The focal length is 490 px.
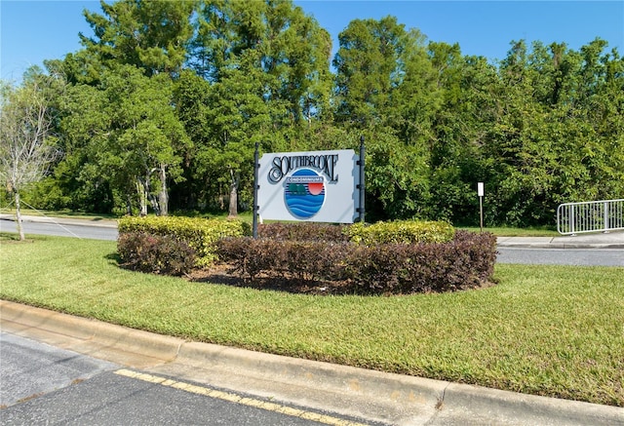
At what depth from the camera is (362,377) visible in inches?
162

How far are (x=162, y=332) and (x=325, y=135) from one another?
79.1 feet

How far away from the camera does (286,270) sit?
282 inches

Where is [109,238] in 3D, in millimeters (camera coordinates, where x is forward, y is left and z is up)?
(18562, 7713, -966)

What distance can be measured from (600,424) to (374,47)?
144 feet

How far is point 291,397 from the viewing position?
4.07m

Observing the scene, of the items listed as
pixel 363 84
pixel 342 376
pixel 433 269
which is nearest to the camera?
pixel 342 376

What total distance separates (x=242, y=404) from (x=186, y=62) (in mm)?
36449

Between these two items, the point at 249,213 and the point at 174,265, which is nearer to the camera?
the point at 174,265

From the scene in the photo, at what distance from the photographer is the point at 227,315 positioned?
594 cm

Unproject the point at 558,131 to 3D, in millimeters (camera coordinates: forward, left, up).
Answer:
(19328, -9772, 3251)

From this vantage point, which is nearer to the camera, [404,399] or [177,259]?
[404,399]

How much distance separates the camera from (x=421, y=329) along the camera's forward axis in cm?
499

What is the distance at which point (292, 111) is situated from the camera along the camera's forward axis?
34281mm

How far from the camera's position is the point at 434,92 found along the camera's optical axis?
3994 centimetres

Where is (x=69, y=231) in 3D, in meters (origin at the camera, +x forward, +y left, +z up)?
(22.14, 11.02, -0.84)

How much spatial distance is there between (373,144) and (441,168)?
11.7 feet

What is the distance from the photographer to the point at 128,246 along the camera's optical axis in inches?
358

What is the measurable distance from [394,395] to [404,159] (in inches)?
692

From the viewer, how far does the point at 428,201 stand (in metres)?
20.9

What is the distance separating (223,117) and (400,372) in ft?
73.5

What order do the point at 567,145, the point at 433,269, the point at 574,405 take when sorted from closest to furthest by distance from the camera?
the point at 574,405 < the point at 433,269 < the point at 567,145

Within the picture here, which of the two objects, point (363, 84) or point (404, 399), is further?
point (363, 84)
